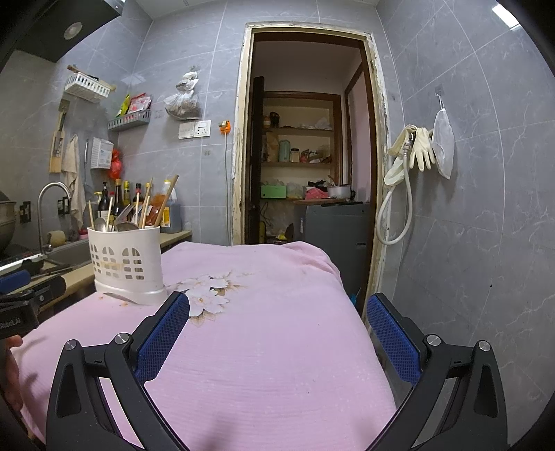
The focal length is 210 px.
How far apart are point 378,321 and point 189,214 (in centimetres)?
101.7

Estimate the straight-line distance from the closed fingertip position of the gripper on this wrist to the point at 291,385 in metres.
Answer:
0.122

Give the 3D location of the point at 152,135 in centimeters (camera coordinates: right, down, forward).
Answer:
(-65.4, -50.9, 92.0)

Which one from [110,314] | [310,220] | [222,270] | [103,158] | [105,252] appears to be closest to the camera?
[110,314]

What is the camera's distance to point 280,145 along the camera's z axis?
216.9cm

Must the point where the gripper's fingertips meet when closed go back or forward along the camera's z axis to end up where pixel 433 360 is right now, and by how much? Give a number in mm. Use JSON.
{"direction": "back", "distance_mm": 82}

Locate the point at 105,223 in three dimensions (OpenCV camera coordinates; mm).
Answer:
(-352, -15, 339)

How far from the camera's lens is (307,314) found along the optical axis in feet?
1.001

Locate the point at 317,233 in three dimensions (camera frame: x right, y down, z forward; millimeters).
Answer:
(269, 13, 1333)

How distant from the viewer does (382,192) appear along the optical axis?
0.946m

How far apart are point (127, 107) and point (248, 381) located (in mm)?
1313

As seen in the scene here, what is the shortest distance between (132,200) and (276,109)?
185.4 centimetres

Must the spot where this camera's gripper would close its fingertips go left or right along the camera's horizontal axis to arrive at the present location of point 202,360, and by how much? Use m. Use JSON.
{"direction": "left", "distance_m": 0.082}

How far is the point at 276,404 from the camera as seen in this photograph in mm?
145

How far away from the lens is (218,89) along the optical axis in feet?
2.878

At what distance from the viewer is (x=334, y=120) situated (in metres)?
2.017

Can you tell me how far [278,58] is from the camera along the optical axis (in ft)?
5.199

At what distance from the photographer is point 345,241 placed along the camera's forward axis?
1353mm

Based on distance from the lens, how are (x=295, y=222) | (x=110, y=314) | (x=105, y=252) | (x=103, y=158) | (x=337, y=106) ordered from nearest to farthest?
(x=110, y=314) < (x=105, y=252) < (x=103, y=158) < (x=295, y=222) < (x=337, y=106)

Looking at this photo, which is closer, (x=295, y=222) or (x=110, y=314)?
(x=110, y=314)

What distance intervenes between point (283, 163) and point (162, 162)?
1460mm

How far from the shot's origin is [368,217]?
1.350 meters

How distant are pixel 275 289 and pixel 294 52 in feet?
6.863

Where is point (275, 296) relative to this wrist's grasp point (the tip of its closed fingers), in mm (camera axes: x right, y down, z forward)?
(-1, 79, 239)

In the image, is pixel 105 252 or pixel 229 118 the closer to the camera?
pixel 105 252

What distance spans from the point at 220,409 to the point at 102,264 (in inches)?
12.80
